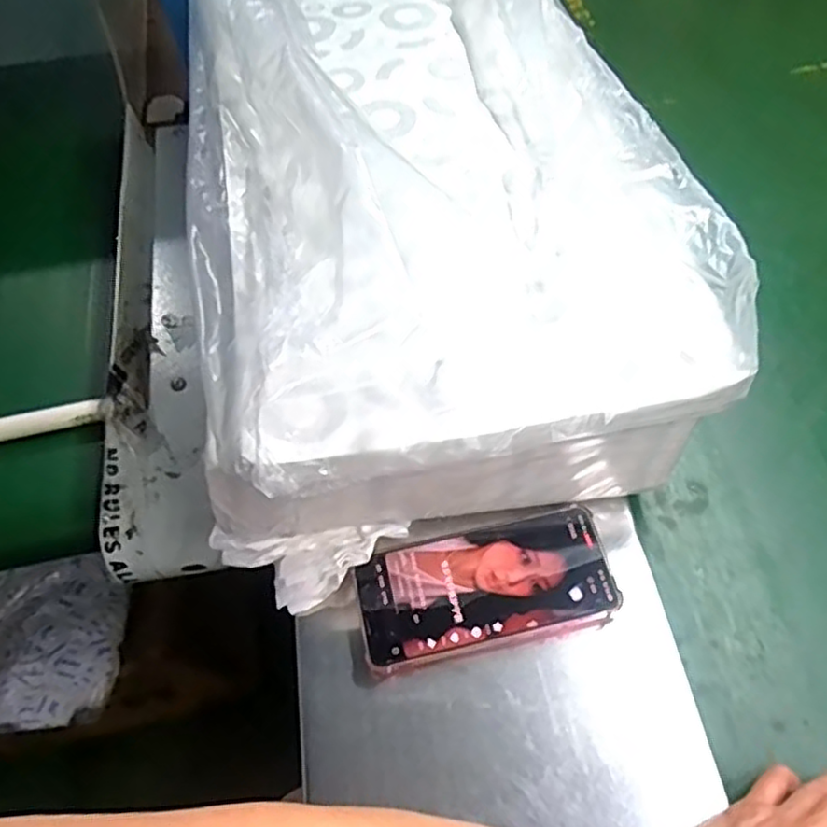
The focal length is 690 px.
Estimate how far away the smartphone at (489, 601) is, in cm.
44.3
